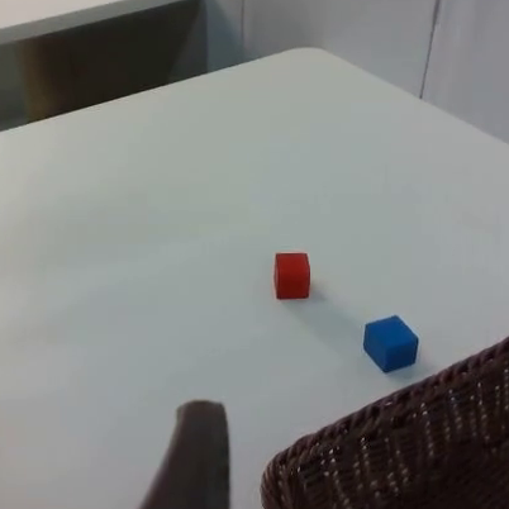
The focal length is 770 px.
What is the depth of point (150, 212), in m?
0.798
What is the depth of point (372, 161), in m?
0.870
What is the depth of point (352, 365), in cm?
61.3
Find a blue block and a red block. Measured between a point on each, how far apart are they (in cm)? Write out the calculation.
Blue block: at (389, 341), depth ≈ 59.4 cm
Red block: at (290, 265), depth ≈ 66.9 cm
Offset in the image plane ≈ 8.5 cm
Depth offset = 66.9 - 59.4 = 7.5 cm
Total distance = sqrt(offset in the image plane^2 + depth offset^2) = sqrt(8.5^2 + 7.5^2) = 11.3 cm
